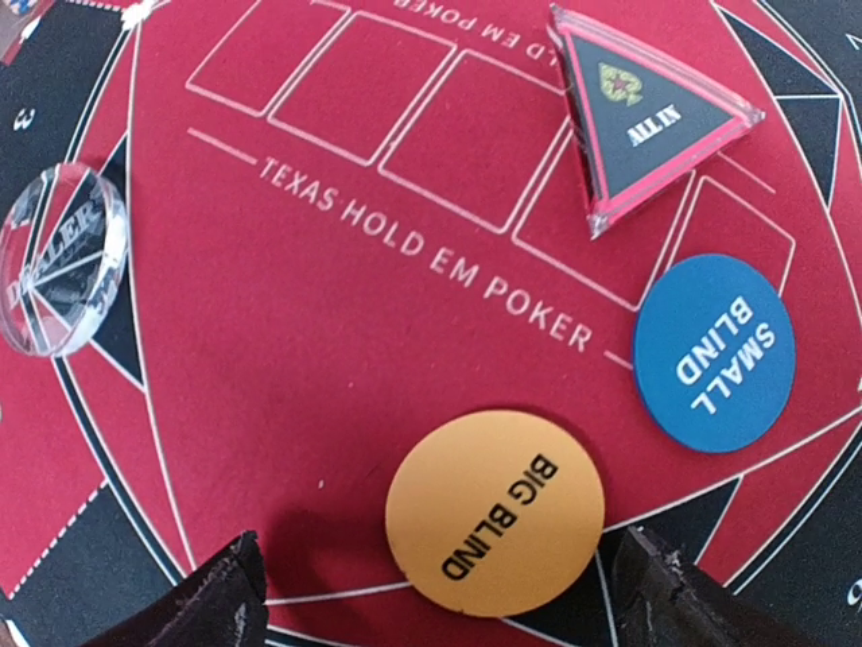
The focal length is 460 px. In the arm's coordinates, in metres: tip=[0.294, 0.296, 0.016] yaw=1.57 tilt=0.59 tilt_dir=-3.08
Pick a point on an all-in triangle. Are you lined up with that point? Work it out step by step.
All-in triangle: pixel (651, 117)
Spot straight below the gripper: (444, 565)
Gap right in the image ≈ 0.057 m
Gap up in the image ≈ 0.107 m
Image right, in the arm's axes = (cos(yaw), sin(yaw)) = (cos(1.57), sin(1.57)) = (0.001, 1.000)
Image up, in the arm's axes = (-sin(yaw), cos(yaw)) = (-1.000, 0.001)
Move = gap right × image right + gap up × image up = 0.057 × (0.001, 1.000) + 0.107 × (-1.000, 0.001) = (-0.107, 0.057) m
Goal = tip + move = (0.294, 0.296) + (-0.107, 0.057) = (0.187, 0.353) m
Length of the move = √((-0.107)² + 0.057²) = 0.121 m
Lined up (within 0.02 m)? 0.121 ≥ 0.02, so no
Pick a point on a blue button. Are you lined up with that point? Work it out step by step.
Blue button: pixel (714, 336)
Spot straight below the gripper: (444, 565)
Gap right in the image ≈ 0.066 m
Gap up in the image ≈ 0.049 m
Image right, in the arm's axes = (cos(yaw), sin(yaw)) = (cos(1.57), sin(1.57)) = (0.001, 1.000)
Image up, in the arm's axes = (-sin(yaw), cos(yaw)) = (-1.000, 0.001)
Move = gap right × image right + gap up × image up = 0.066 × (0.001, 1.000) + 0.049 × (-1.000, 0.001) = (-0.049, 0.066) m
Goal = tip + move = (0.294, 0.296) + (-0.049, 0.066) = (0.245, 0.362) m
Length of the move = √((-0.049)² + 0.066²) = 0.082 m
Lined up (within 0.02 m)? 0.082 ≥ 0.02, so no
